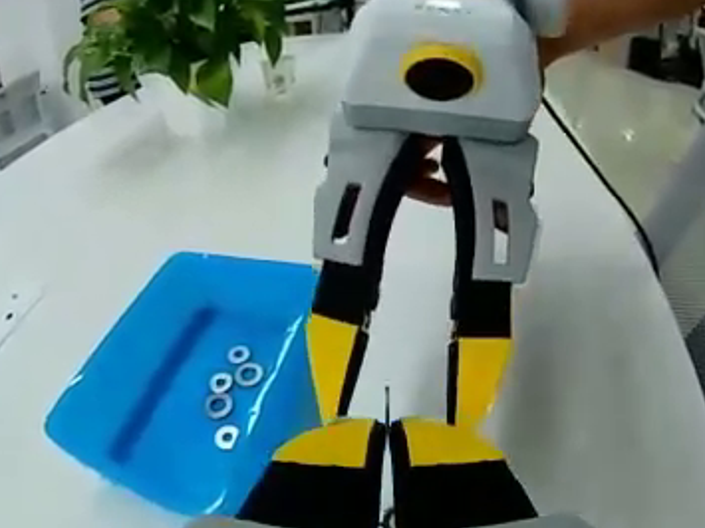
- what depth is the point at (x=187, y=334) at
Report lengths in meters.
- 0.29 meters
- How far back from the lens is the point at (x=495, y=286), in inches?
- 6 inches
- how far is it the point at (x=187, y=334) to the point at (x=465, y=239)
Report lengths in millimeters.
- 221 millimeters
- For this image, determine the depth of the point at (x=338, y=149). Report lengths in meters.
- 0.17 meters
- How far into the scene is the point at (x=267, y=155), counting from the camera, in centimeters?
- 56 centimeters
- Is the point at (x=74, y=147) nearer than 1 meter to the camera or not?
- yes
